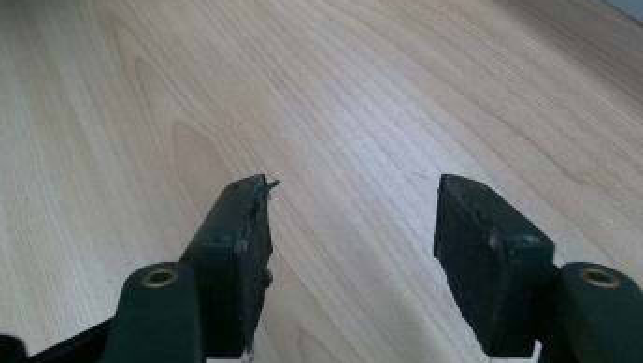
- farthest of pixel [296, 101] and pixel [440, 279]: pixel [296, 101]
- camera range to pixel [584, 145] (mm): 171
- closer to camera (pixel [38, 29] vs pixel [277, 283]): pixel [277, 283]
